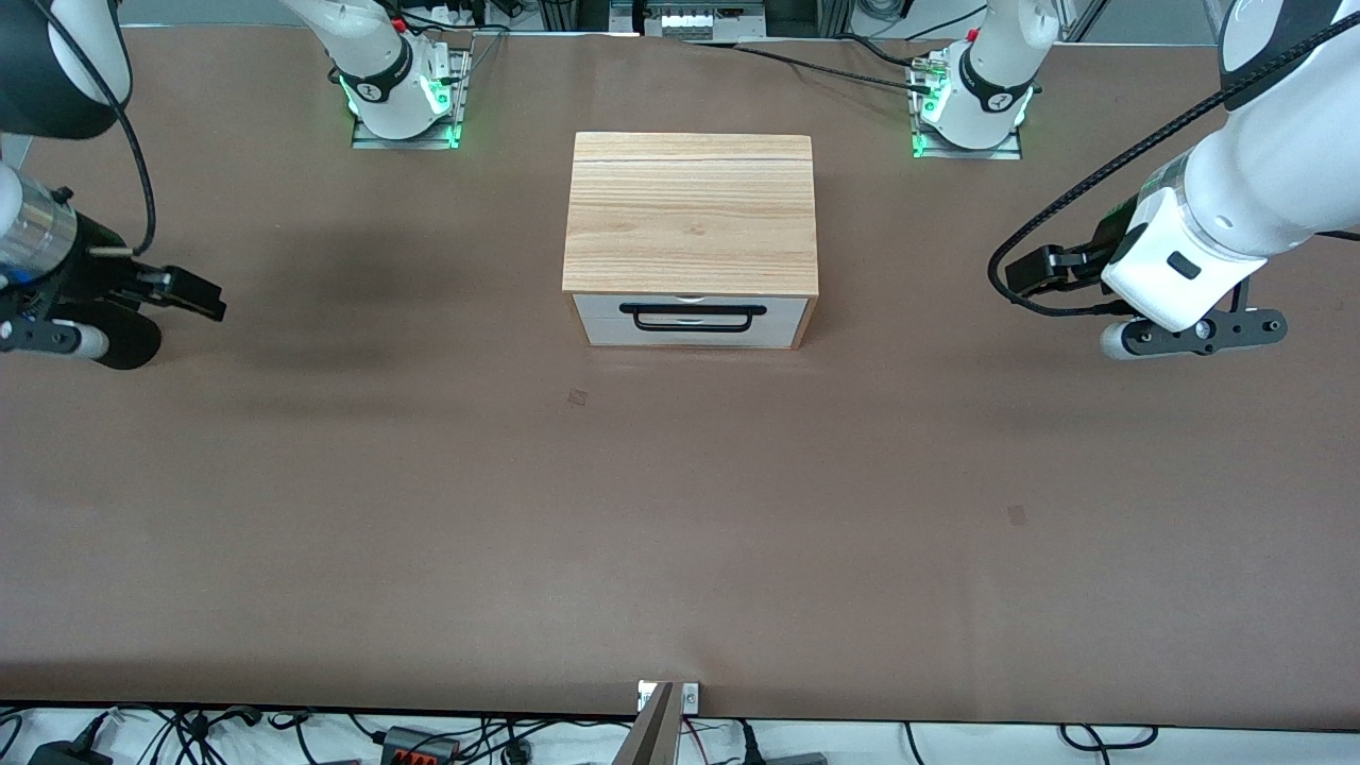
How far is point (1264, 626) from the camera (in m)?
0.998
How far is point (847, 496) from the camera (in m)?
1.060
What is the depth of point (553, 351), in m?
1.140
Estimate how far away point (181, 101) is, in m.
1.297
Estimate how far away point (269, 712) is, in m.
0.967
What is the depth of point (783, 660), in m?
0.983
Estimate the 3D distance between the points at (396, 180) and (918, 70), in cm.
97.6
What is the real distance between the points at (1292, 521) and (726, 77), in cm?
117.6
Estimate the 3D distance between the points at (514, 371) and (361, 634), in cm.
44.4
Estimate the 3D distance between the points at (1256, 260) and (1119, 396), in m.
0.756
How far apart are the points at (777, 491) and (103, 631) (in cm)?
99.8
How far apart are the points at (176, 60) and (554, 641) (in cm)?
130.2
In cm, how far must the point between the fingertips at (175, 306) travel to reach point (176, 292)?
11.4
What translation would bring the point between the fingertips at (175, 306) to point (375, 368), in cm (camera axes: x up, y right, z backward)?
-5.7, 4.1, -39.0
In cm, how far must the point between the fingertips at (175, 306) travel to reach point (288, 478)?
40.5
